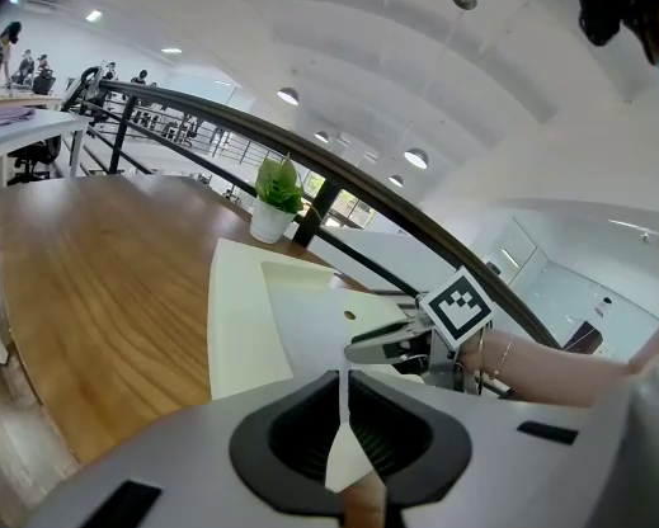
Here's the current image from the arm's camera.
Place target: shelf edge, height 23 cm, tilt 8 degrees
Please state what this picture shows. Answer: The picture shows a gripper's view of a wooden table holding a cream-coloured tray-like object and a potted plant, with a person's arm and a second gripper nearby.
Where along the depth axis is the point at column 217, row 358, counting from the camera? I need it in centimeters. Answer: 13.0 centimetres
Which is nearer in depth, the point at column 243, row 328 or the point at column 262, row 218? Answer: the point at column 243, row 328
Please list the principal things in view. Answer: Wooden table, potted plant, pale tray-like object, grippers, marker, arm, railing, lamps, people
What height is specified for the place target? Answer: 23 cm
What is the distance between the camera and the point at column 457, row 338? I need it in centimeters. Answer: 17.3 centimetres
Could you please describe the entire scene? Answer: A wooden table stands beside a dark railing in a bright, white-walled interior, with a potted plant and a pale tray-like object on it. A person's arm extends from the right towards a gripper bearing a square black-and-white marker. In the background, several people and other tables can be seen beneath ceiling lamps.
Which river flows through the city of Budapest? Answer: The Danube
